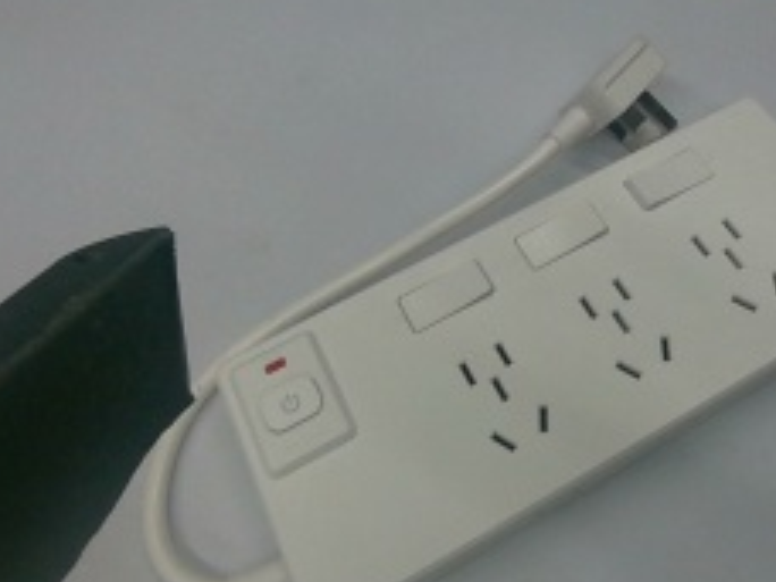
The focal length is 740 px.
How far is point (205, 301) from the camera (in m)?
0.274
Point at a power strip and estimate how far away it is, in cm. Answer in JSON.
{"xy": [481, 386], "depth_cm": 22.6}
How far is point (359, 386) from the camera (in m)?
0.229
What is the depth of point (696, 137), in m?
0.265
